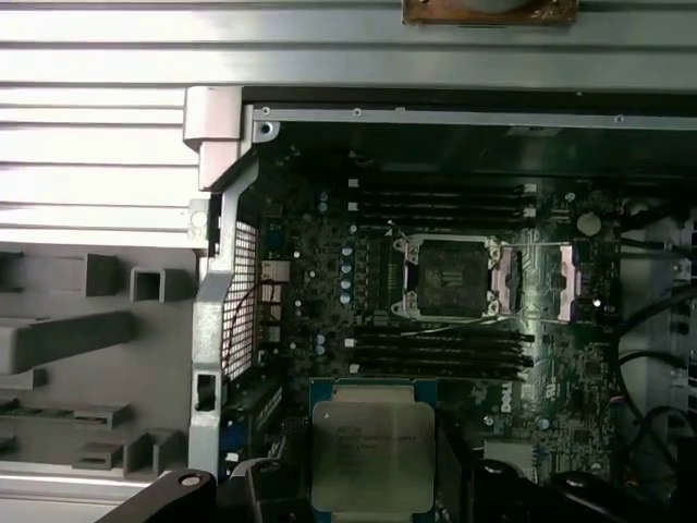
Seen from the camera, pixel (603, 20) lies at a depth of 39 centimetres.
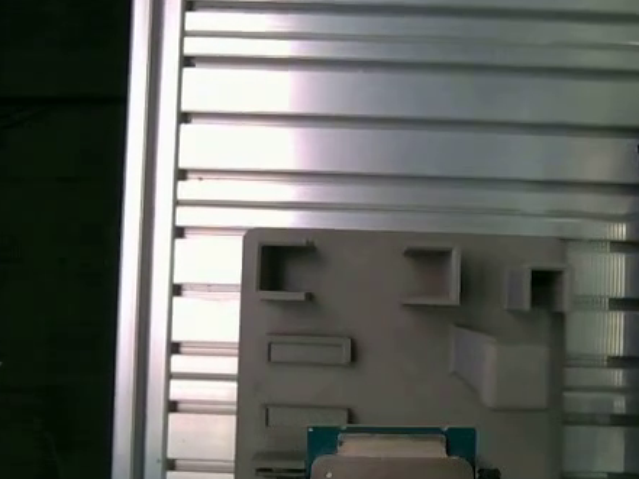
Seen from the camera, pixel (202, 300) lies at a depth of 40 centimetres.
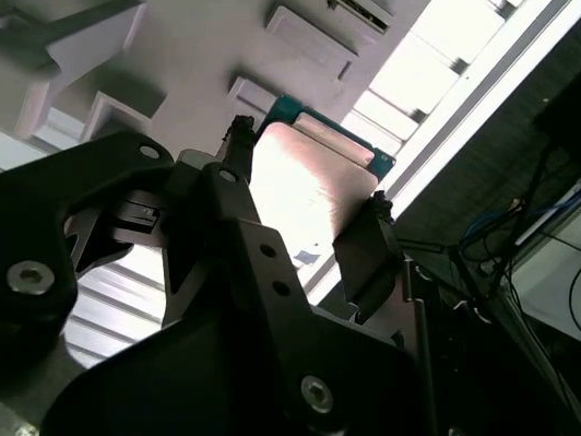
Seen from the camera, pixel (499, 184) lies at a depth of 130 centimetres.
